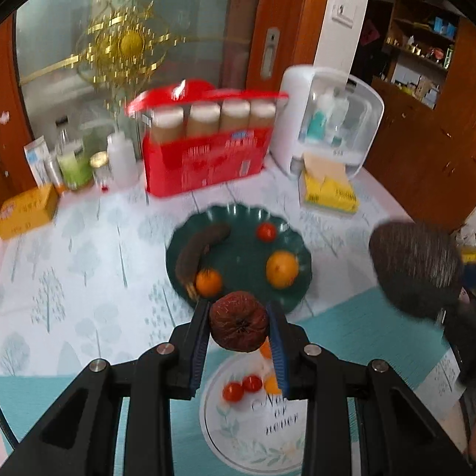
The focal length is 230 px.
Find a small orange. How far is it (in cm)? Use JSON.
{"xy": [208, 280], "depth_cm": 31.9}
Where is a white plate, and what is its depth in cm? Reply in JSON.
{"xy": [257, 435], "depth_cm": 22.4}
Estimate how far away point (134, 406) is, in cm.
5.0
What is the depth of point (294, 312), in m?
0.34
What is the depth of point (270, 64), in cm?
45.3
